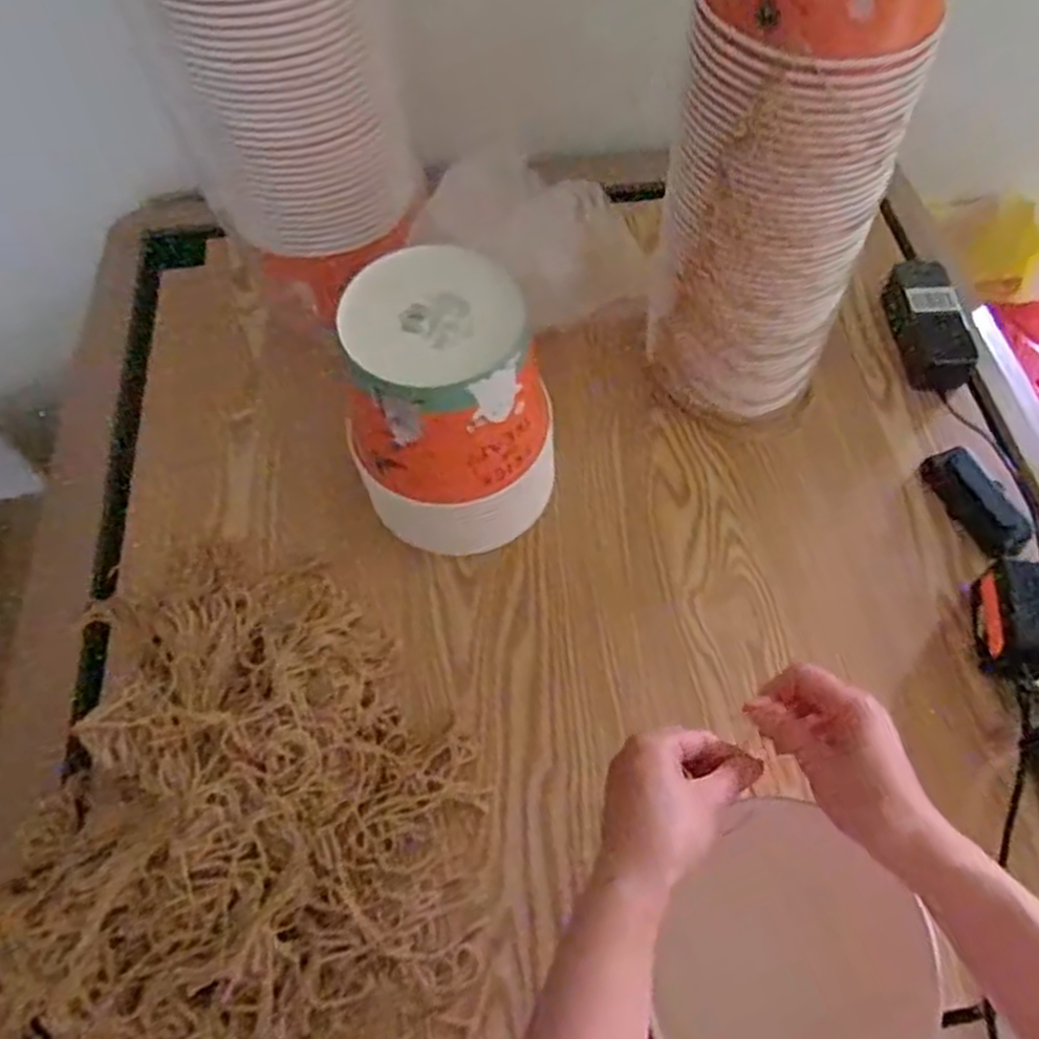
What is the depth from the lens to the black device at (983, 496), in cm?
74.6
